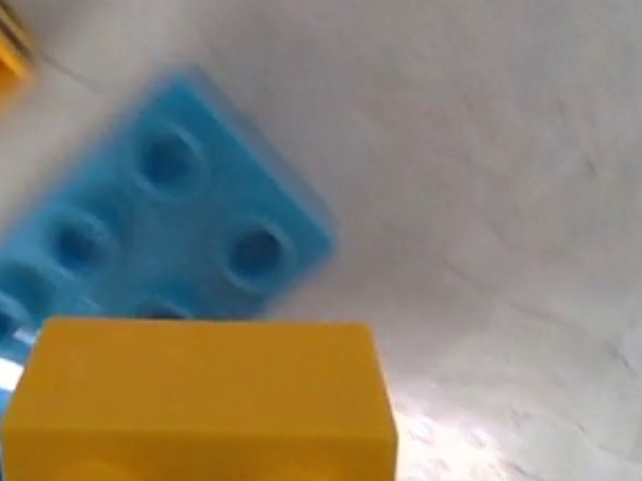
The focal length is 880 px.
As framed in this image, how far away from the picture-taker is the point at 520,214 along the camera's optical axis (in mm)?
134

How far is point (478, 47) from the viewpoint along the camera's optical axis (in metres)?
0.13

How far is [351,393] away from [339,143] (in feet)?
0.20

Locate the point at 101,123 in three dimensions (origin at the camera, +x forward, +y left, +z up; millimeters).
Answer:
(128, 33, 18)

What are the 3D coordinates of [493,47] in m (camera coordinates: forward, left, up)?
(0.127, -0.024, 0.027)

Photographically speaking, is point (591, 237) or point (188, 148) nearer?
point (188, 148)

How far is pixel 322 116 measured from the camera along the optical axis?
5.09 inches

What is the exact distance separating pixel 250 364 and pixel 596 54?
0.07 meters

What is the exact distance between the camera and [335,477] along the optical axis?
7.2 centimetres

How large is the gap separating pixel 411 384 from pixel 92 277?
0.178 feet

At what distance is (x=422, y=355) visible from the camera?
0.456 ft

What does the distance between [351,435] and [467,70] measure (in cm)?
7.2

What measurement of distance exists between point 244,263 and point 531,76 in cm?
5.0

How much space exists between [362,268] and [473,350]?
0.071 feet

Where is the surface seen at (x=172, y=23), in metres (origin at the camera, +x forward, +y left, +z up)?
(0.125, 0.021, 0.031)

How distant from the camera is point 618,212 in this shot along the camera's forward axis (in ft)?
0.44

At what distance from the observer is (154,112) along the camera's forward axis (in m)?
0.11

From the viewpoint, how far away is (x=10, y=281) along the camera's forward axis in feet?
0.37

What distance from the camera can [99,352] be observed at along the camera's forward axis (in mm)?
79

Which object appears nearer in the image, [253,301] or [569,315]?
[253,301]
